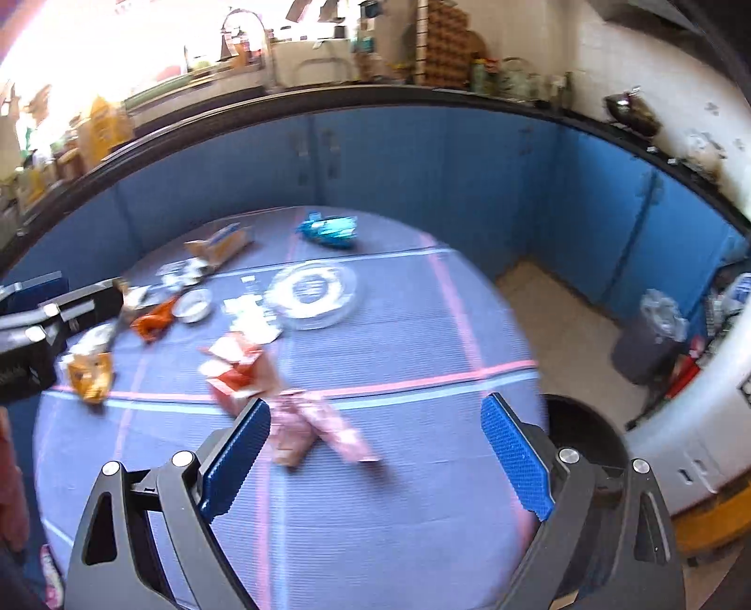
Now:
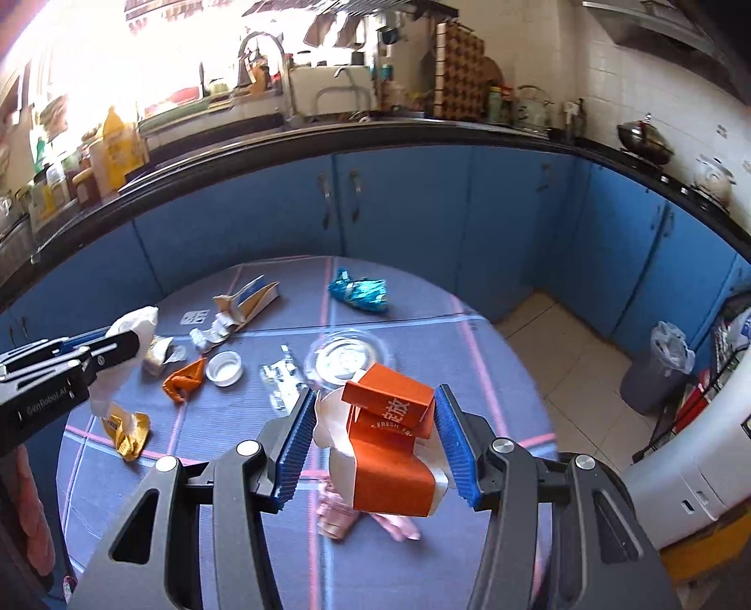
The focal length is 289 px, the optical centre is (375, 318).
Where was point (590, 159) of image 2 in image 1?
[574, 127]
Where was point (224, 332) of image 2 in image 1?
[197, 274]
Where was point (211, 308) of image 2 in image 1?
[187, 258]
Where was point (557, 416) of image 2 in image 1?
[547, 381]
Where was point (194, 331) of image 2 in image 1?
[168, 277]
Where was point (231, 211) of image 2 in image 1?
[209, 170]
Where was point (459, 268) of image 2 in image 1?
[441, 229]
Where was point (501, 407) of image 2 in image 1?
[473, 330]
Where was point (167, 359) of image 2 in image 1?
[141, 305]
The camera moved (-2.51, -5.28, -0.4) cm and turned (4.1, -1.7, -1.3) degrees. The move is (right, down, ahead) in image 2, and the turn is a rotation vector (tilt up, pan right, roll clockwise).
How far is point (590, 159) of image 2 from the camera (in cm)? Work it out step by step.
Same point in image 1: (574, 127)
Lens distortion: too large to triangulate
Estimated depth: about 81.5 cm
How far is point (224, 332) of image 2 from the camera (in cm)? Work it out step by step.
Same point in image 1: (197, 274)
Lens distortion: too large to triangulate
Estimated depth: about 31.1 cm
